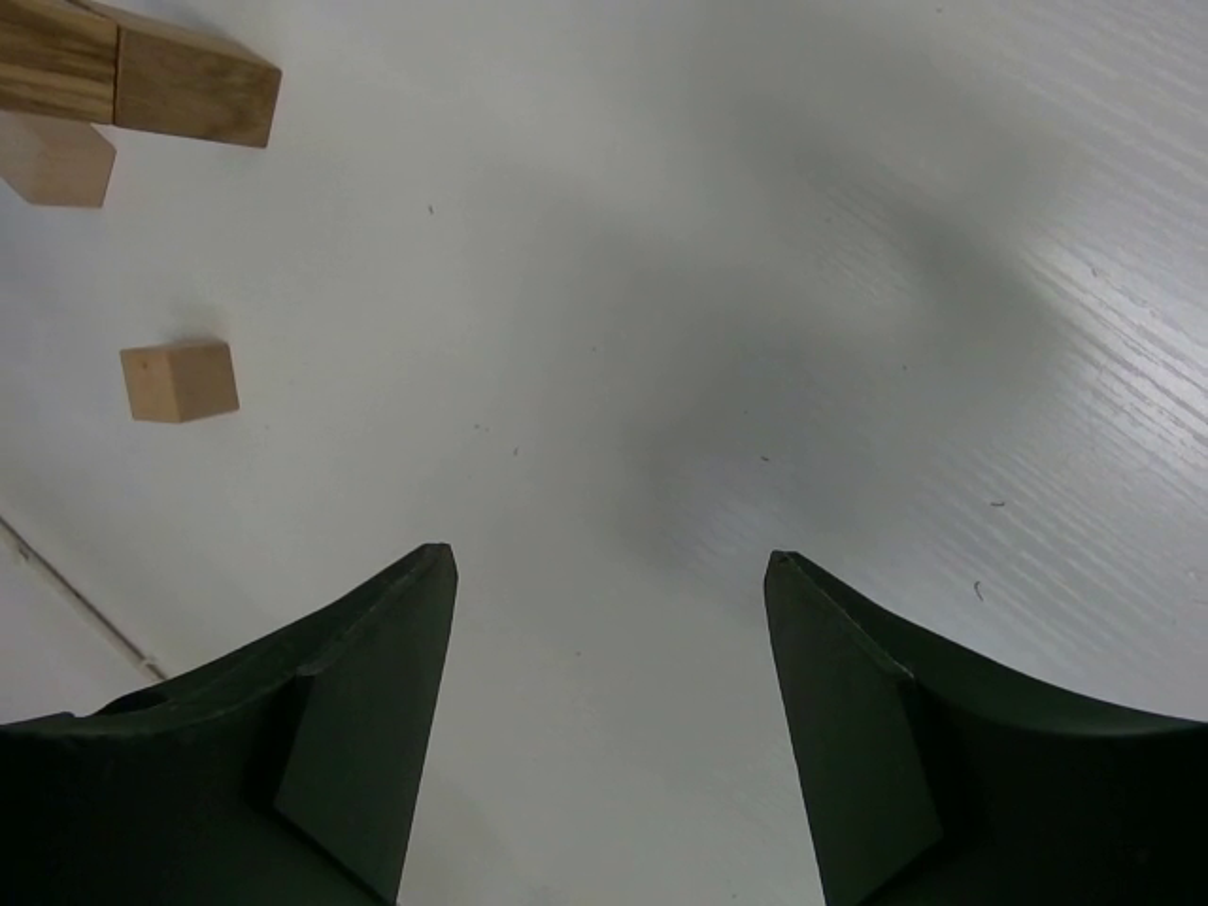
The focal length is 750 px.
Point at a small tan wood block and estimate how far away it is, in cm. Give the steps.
Location: (178, 382)
Edges: (175, 345), (185, 422)
Apparent size = √((185 - 175)² + (422 - 345)²) = 78 px
True size ≈ 3.1 cm
Depth = focal length × true size / apparent size = 750 × 3.1 / 78 = 29.8 cm
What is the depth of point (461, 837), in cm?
34.0
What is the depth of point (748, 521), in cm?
24.4
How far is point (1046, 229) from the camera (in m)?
0.190
